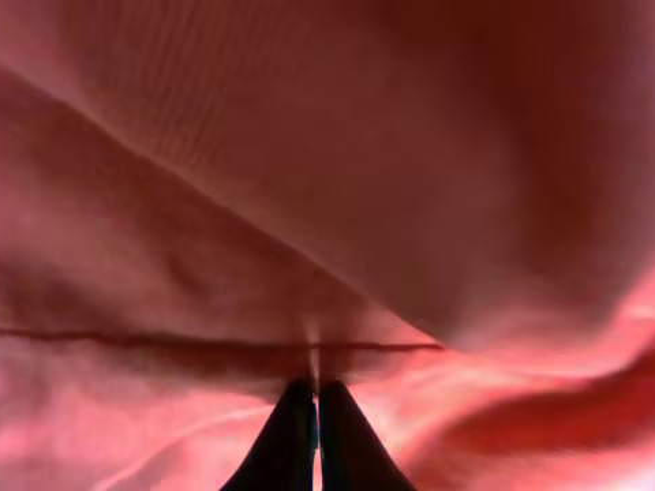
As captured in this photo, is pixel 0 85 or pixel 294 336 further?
pixel 294 336

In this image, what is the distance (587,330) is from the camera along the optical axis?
9.3cm

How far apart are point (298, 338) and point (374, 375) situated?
20 mm

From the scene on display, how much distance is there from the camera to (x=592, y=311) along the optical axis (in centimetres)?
9.1

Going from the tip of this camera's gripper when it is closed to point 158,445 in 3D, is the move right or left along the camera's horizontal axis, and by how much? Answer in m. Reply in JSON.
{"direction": "left", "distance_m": 0.034}

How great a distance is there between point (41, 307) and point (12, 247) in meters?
0.013

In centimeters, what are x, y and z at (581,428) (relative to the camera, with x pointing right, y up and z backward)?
(6.4, -4.6, -11.1)

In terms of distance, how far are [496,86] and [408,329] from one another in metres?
0.050

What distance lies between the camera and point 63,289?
0.079 meters

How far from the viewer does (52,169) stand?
7.1 cm

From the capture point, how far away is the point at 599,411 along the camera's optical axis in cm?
11.1

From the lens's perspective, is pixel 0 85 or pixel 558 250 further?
pixel 558 250

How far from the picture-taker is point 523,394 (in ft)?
0.356

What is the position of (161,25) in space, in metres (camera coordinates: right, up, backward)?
(-0.023, 0.030, -0.060)

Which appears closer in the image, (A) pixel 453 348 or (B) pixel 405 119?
(B) pixel 405 119

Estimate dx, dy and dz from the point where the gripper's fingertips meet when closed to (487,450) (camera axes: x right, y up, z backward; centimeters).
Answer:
(4.4, -1.8, -1.7)

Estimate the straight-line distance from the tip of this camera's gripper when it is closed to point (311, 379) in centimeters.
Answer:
0.5

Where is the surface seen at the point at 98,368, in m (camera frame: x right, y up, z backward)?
(-0.045, -0.025, -0.087)

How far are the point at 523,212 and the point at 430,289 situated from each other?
0.023 meters

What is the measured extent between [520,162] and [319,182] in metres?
0.035

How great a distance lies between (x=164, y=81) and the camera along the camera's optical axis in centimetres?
6.5

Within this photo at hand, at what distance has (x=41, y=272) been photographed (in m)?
0.077

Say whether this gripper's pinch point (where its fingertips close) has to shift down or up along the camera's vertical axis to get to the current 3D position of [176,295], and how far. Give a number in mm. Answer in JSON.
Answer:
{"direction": "up", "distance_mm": 25}

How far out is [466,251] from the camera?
0.279 ft

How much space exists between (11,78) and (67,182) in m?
0.017
